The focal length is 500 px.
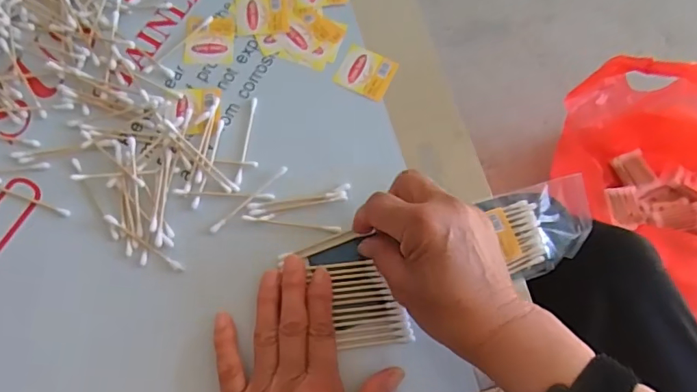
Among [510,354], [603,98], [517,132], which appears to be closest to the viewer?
[510,354]

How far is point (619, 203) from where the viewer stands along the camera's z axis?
78.9 cm

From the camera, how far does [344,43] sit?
413 millimetres

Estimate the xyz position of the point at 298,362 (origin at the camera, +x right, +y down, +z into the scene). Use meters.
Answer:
(-0.032, 0.107, 0.320)

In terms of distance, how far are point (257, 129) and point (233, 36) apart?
3.41 inches

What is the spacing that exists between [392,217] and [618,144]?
2.259 ft

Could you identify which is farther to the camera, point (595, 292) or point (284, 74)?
point (284, 74)

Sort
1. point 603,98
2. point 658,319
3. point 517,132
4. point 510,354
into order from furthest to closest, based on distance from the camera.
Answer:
1. point 517,132
2. point 603,98
3. point 658,319
4. point 510,354

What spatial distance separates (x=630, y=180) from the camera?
0.810 metres

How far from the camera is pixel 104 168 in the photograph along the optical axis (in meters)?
0.366

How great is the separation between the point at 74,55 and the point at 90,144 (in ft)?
0.255

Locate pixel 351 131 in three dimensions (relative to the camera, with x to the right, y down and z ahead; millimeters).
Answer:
(2, -51, 393)

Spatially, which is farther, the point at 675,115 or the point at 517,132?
the point at 517,132

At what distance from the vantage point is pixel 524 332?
0.857 feet

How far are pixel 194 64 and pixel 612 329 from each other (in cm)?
36.0

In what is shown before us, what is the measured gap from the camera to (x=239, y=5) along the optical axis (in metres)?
0.417

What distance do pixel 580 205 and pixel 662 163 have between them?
0.587 metres

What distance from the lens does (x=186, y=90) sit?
1.297 feet

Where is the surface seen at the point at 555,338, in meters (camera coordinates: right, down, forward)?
(0.108, 0.074, 0.259)

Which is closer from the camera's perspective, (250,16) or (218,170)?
(218,170)

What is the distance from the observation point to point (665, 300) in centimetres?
32.6

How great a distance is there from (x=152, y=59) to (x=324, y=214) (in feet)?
0.621

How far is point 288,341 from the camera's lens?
323 mm
